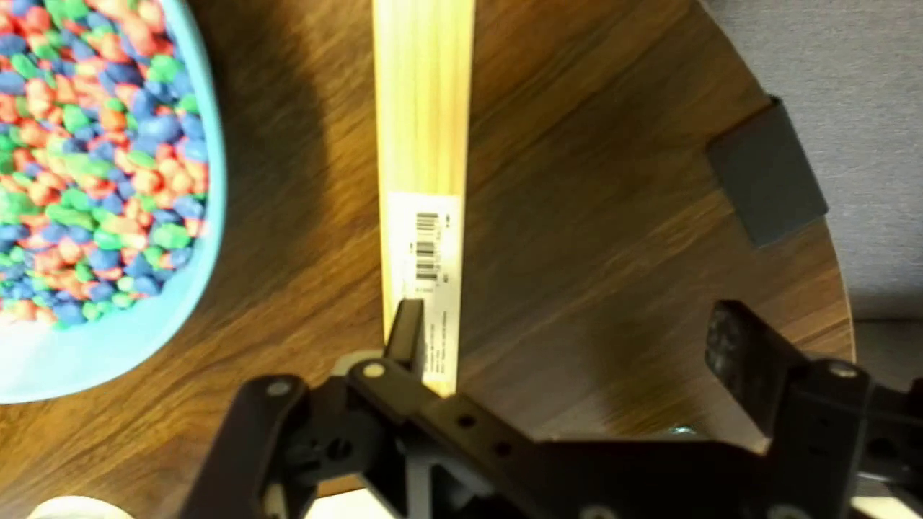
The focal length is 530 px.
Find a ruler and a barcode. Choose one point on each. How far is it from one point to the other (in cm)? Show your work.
Ruler: at (424, 27), depth ≈ 16.1 cm
Barcode: at (427, 218), depth ≈ 19.3 cm
Difference in the image plane ≈ 5.5 cm
Depth difference = 19.3 − 16.1 = 3.2 cm
Total distance = √(difference in the image plane² + depth difference²) = √(5.5² + 3.2²) = 6.4 cm
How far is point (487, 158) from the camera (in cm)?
18.8
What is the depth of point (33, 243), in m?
0.16
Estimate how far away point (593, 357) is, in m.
0.24
